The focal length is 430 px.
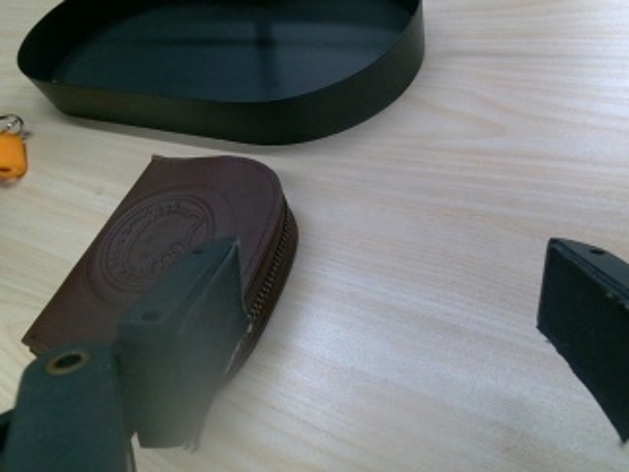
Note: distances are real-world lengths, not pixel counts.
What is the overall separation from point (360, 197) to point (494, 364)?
0.309 ft

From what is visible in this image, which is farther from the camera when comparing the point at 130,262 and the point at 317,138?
the point at 317,138

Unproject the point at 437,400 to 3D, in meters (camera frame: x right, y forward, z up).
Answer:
(0.042, 0.141, -0.056)

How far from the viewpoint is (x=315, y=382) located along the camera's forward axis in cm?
15.6

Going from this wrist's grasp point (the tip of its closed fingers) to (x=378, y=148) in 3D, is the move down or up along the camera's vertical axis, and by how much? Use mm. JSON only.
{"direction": "up", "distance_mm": 51}

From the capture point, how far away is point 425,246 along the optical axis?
17.6cm

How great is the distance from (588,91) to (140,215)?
22.1 cm

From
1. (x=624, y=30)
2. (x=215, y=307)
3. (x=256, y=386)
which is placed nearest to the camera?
(x=215, y=307)

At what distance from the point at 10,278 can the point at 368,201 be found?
0.185 meters

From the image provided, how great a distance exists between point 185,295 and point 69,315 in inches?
4.69

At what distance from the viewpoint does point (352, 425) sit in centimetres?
14.4

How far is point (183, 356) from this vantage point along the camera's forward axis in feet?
0.233

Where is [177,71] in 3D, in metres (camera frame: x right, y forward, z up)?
(-0.094, 0.305, 0.114)

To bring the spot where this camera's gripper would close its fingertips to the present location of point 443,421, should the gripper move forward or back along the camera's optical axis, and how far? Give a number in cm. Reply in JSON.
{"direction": "forward", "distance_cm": 2.6}

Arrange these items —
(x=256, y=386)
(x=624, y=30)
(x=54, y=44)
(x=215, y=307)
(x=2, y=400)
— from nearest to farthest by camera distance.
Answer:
(x=215, y=307)
(x=256, y=386)
(x=2, y=400)
(x=624, y=30)
(x=54, y=44)

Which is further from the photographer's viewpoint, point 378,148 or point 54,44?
point 54,44

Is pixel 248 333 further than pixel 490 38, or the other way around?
pixel 490 38

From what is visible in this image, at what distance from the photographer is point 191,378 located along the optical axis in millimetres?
74

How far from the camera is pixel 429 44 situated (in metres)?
0.254

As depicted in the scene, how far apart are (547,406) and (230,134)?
0.649 ft

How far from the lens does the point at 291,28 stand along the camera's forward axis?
0.298 metres

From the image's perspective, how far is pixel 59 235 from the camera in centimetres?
24.0

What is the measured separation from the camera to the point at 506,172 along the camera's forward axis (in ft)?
0.612

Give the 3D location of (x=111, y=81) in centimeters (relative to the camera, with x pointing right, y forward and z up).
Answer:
(-14.7, 32.3, 11.2)

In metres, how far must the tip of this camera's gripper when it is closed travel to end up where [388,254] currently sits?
0.069

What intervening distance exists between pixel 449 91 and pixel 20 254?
0.802ft

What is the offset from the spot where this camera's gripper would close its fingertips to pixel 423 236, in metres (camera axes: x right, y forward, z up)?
(0.028, 0.068, 0.006)
